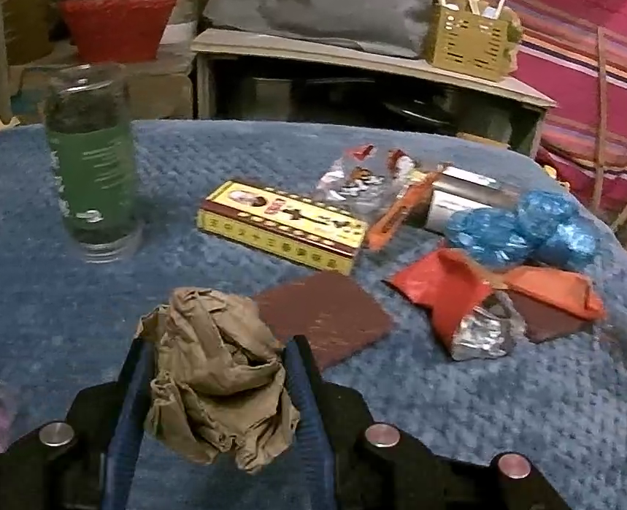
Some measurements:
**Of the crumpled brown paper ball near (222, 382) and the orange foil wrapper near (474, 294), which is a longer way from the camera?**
The orange foil wrapper

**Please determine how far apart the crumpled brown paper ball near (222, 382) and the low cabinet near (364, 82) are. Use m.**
0.984 m

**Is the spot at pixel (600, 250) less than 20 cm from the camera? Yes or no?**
No

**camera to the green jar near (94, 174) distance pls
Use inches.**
9.9 in

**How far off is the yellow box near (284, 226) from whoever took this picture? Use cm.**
32.4 cm

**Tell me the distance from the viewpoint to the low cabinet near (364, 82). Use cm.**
97.8 cm

